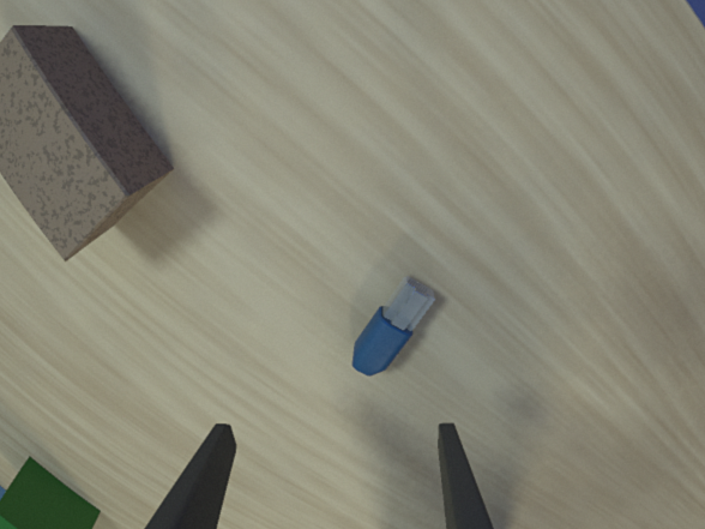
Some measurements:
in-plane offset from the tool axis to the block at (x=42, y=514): Left by 17.9 cm, down by 11.0 cm
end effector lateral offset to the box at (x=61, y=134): Left by 7.7 cm
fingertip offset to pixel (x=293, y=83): Left by 1.4 cm, up by 8.9 cm, forward by 5.5 cm
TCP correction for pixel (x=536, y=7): Right by 6.2 cm, up by 11.5 cm
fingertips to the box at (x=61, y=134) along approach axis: 2.0 cm
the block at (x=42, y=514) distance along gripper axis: 2.9 cm
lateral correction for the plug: Right
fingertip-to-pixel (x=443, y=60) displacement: Right by 3.3 cm, up by 9.6 cm, forward by 5.6 cm
